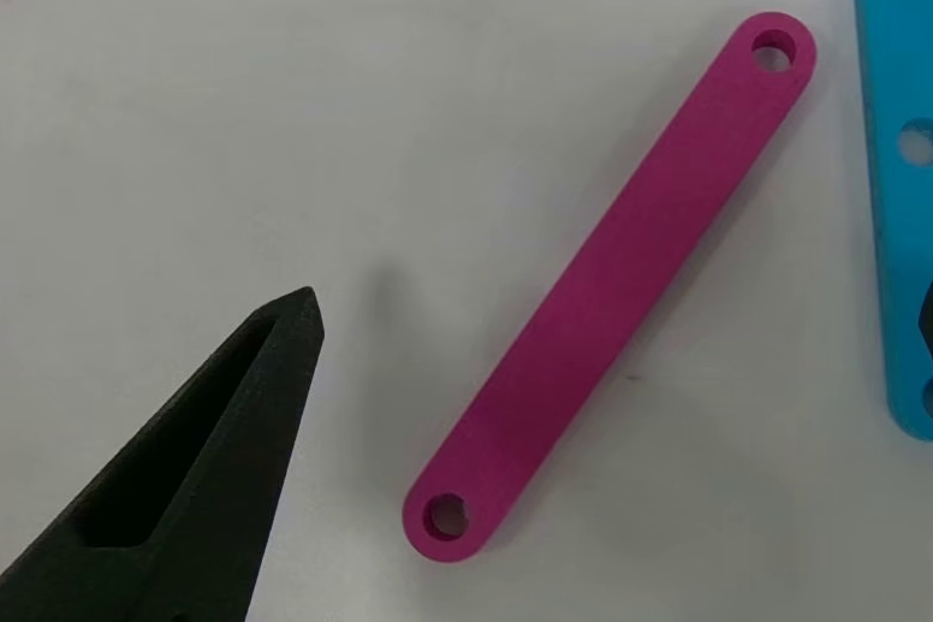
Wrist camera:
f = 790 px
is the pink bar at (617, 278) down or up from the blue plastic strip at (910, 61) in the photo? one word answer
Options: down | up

down

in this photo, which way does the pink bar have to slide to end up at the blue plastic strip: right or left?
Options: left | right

right

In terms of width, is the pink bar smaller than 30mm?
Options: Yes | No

Yes

